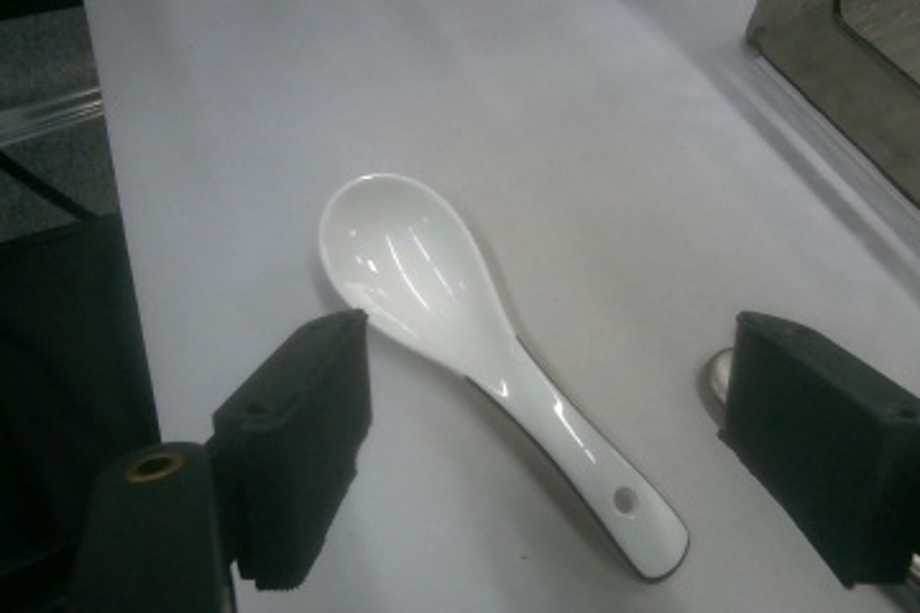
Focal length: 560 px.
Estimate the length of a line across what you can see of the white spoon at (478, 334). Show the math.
Real span ≈ 13.2 cm
Endpoints: (337, 193), (686, 542)
Apparent span = sqrt((686 - 337)^2 + (542 - 193)^2) = 494 px
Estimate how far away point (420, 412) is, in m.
0.157
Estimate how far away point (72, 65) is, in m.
1.117
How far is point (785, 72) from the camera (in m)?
0.211
